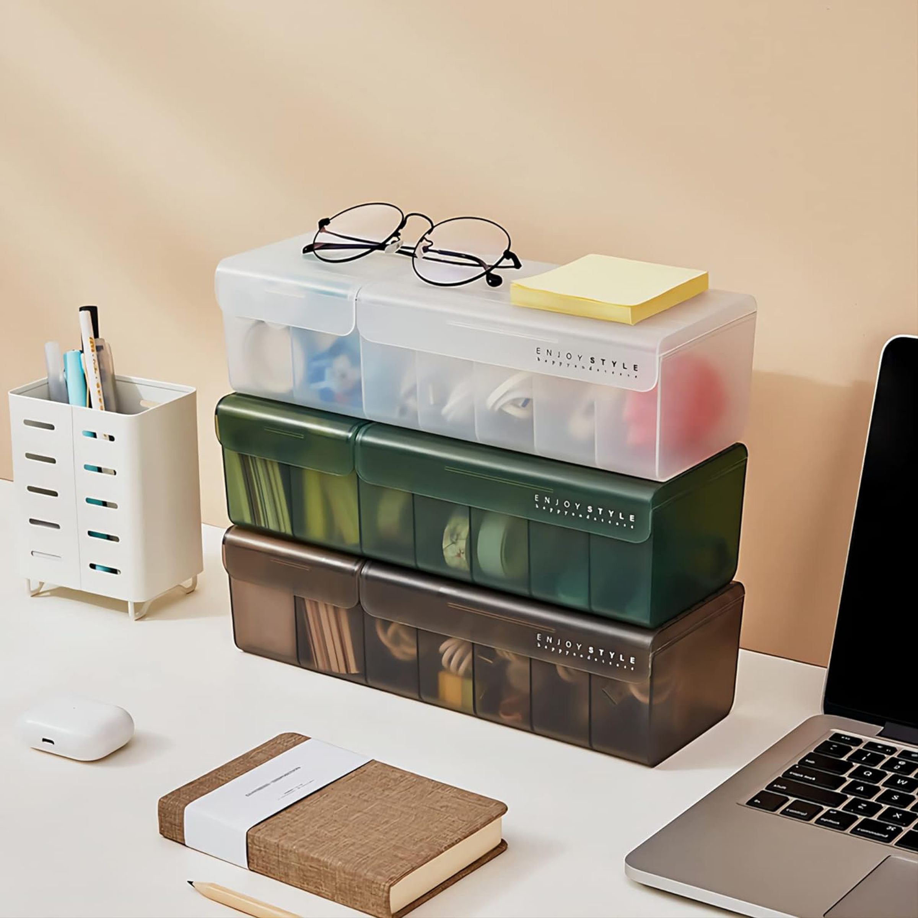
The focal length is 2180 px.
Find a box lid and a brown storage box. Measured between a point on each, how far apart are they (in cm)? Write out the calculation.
Box lid: pixel (462, 314), depth ≈ 111.7 cm
Brown storage box: pixel (487, 648), depth ≈ 115.1 cm
Offset across the image ≈ 17.5 cm
Depth offset = 115.1 - 111.7 = 3.4 cm
Straight-line distance = √(offset across the image² + depth offset²) = √(17.5² + 3.4²) = 17.8 cm
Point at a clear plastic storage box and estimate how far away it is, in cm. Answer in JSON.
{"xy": [487, 359], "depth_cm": 111.2}
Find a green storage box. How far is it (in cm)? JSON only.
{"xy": [485, 511], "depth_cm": 113.4}
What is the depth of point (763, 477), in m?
1.227
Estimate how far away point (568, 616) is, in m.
1.117
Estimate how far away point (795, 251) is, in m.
1.181
